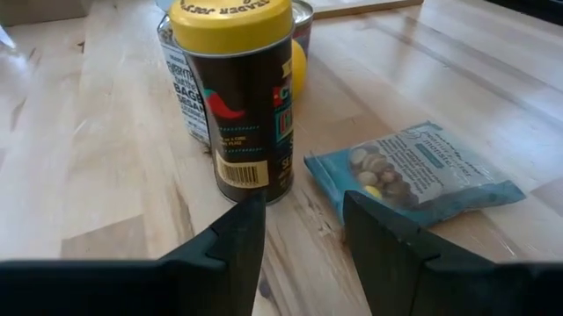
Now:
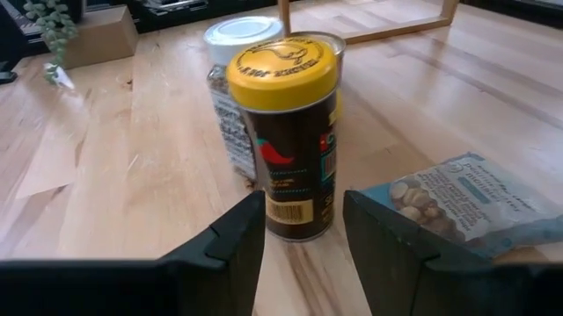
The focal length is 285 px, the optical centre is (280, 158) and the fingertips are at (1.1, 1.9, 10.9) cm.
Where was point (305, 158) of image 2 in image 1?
[257, 112]
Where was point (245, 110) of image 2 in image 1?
[189, 54]
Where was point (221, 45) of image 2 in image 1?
out of view
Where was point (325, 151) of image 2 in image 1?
[280, 107]
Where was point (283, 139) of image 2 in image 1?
[232, 89]
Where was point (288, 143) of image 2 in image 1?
[238, 94]
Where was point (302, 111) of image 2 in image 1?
[251, 55]
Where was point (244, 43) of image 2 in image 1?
out of view
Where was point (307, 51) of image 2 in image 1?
out of view
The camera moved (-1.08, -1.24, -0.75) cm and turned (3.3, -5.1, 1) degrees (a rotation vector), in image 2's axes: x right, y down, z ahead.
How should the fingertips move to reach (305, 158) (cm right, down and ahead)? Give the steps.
Match in image 1: (257, 112)
Lens distortion: small
With the camera's turn undone = (257, 112) rotated by (-3.3, 5.1, -1) degrees = (282, 129)
Disparity in y = 129 - 158 = -29 px
Pixels from centre = 129 - 158 = -29 px
Depth = (focal length · move down - pixels from centre · move ahead) / disparity = (285 · (-1.24) - (-29) · (-0.75)) / (-29) = (-353.4 - 21.75) / (-29) = -375.15 / (-29) = 12.9 cm
Right of the camera = (x - centre x) · depth / focal length = (305 - 280) · 12.9 / 285 = 1.1 cm
Down from the camera = (y - centre y) · depth / focal length = (158 - 158) · 12.9 / 285 = 0.0 cm
From the fingertips = (right, down, depth) - fingertips = (1.1, 0.0, 12.9) - (1.1, 1.9, 10.9) = (0.0, -1.9, 2.0) cm
Would the fingertips close on that exact spot? no
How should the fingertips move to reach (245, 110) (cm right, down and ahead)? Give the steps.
Match in image 1: (189, 54)
Lens distortion: small
With the camera's turn undone = (189, 54) rotated by (-3.3, 5.1, -1) degrees = (216, 76)
Disparity in y = 76 - 110 = -34 px
Pixels from centre = 76 - 158 = -82 px
Depth = (focal length · move down - pixels from centre · move ahead) / disparity = (285 · (-1.24) - (-82) · (-0.75)) / (-34) = (-353.4 - 61.5) / (-34) = -414.9 / (-34) = 12.2 cm
Right of the camera = (x - centre x) · depth / focal length = (245 - 280) · 12.2 / 285 = -1.5 cm
Down from the camera = (y - centre y) · depth / focal length = (110 - 158) · 12.2 / 285 = -2.1 cm
From the fingertips = (right, down, depth) - fingertips = (-1.5, -2.1, 12.2) - (1.1, 1.9, 10.9) = (-2.6, -4.0, 1.3) cm
Would the fingertips close on that exact spot? no
